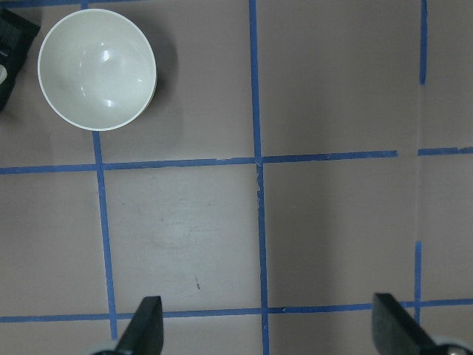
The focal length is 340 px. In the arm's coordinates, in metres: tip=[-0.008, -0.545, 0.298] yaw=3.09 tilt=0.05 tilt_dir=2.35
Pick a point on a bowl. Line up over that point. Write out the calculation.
Bowl: pixel (97, 64)
Going straight down, the gripper lands at: (241, 188)
Gap right in the image ≈ -0.178 m
Gap up in the image ≈ 0.164 m
Image right, in the arm's axes = (cos(yaw), sin(yaw)) = (cos(3.09), sin(3.09)) = (-0.999, 0.052)
Image up, in the arm's axes = (-sin(yaw), cos(yaw)) = (-0.052, -0.999)
Move = gap right * image right + gap up * image up = -0.178 * (-0.999, 0.052) + 0.164 * (-0.052, -0.999) = (0.169, -0.173) m
New position = tip + move = (-0.008, -0.545) + (0.169, -0.173) = (0.161, -0.718) m
Length of the move = sqrt(0.169^2 + (-0.173)^2) = 0.242 m
Lined up already (within 0.02 m)? 0.242 >= 0.02, so no
